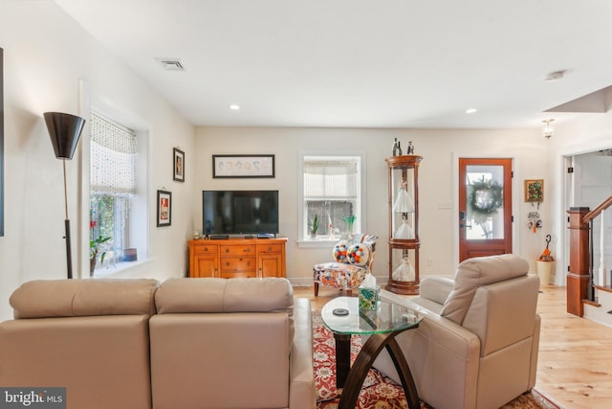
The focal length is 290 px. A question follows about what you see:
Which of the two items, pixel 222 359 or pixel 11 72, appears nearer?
pixel 222 359

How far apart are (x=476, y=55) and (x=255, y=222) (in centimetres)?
321

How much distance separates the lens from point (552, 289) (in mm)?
4184

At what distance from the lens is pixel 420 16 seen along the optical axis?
1.91 m

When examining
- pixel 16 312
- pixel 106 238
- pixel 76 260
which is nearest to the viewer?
pixel 16 312

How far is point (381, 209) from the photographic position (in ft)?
15.0

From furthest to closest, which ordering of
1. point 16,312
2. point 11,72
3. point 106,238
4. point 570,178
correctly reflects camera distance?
point 570,178 > point 106,238 > point 11,72 > point 16,312

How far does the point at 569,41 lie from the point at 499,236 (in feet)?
10.5

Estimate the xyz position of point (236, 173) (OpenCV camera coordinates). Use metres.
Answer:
(-1.07, -0.47, 4.45)

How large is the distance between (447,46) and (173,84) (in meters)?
2.56

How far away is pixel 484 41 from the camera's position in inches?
86.5

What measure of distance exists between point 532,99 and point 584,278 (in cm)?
211

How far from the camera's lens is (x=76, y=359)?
1083 mm

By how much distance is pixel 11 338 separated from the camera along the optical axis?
1051 mm

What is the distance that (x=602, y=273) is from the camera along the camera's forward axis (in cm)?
311

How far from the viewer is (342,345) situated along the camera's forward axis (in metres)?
1.84

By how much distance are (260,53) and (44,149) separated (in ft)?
5.34

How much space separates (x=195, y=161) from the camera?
14.5ft

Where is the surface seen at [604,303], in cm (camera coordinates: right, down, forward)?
(313, 103, 303)

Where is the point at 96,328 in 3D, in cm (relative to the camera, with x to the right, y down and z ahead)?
(-79, 46, 108)

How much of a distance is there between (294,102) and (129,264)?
2.45 metres

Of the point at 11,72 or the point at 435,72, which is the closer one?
the point at 11,72

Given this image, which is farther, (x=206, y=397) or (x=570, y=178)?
(x=570, y=178)
